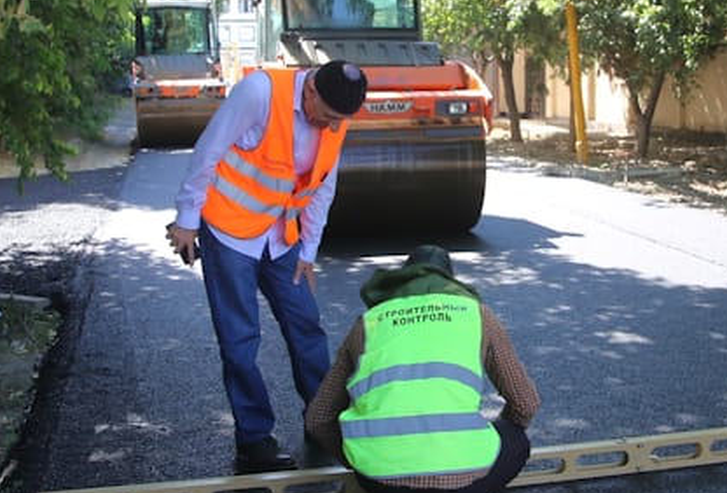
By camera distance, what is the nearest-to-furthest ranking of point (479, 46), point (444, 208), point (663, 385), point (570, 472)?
point (570, 472), point (663, 385), point (444, 208), point (479, 46)

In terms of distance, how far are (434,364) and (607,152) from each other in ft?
62.5

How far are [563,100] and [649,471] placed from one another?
27165 millimetres

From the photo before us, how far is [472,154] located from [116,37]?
4.85 m

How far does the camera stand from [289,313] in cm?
497

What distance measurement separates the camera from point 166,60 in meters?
22.4

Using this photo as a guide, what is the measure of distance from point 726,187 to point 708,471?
11.9 metres

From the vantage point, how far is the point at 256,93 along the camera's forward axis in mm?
4656

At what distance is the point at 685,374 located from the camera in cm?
628

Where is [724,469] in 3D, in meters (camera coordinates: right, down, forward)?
(1.56, 0.96, 4.87)

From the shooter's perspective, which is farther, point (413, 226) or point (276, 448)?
point (413, 226)

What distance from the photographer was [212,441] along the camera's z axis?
17.6 feet

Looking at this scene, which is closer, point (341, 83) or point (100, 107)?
point (341, 83)

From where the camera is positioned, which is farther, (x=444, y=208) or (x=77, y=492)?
(x=444, y=208)

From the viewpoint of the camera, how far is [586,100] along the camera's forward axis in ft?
94.6

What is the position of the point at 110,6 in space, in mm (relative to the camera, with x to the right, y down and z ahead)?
(-1096, -1052, 5057)

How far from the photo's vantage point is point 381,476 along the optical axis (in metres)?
3.68

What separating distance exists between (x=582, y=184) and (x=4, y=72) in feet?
39.5

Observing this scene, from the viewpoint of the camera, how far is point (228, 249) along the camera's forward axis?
15.5 feet

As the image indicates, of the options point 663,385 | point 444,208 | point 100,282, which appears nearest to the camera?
point 663,385

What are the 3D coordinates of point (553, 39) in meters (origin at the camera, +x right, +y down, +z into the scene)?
(3.72, -4.07, 22.02)

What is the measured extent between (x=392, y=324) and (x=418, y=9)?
852cm

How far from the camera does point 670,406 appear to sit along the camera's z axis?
571 cm
